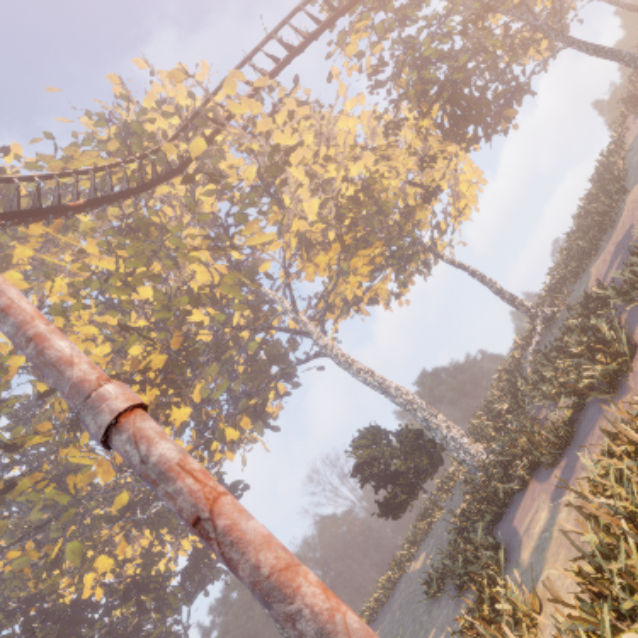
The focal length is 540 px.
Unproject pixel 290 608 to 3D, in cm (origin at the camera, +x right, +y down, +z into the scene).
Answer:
(-8, 81, 168)

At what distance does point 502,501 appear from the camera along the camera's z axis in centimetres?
2134

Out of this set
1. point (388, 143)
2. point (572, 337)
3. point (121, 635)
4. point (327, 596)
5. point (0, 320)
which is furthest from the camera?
point (121, 635)

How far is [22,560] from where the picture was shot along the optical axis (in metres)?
30.3

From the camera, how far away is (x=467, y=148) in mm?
30073

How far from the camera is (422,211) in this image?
1311 inches

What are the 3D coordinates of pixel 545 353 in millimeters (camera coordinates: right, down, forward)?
(11592, 1553, 28415)

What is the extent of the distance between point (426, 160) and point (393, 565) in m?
26.5

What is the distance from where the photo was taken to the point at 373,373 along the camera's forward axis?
3108cm

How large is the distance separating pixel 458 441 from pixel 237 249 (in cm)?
1477

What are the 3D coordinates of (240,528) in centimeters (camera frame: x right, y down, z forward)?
(-24, 63, 179)

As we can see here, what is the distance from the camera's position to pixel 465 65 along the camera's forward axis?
25.2 meters

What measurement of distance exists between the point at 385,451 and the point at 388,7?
2286 cm

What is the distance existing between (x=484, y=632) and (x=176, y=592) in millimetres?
32561

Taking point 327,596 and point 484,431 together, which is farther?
point 484,431

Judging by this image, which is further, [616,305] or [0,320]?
[616,305]

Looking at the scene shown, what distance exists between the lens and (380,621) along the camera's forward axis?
3533 centimetres

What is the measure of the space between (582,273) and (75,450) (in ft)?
93.5

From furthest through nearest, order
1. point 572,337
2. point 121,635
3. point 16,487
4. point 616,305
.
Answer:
1. point 121,635
2. point 16,487
3. point 572,337
4. point 616,305

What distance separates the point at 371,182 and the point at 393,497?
17.3 m

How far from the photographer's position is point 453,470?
35.6 meters

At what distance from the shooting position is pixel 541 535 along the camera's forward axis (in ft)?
50.6

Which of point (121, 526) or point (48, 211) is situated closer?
point (48, 211)
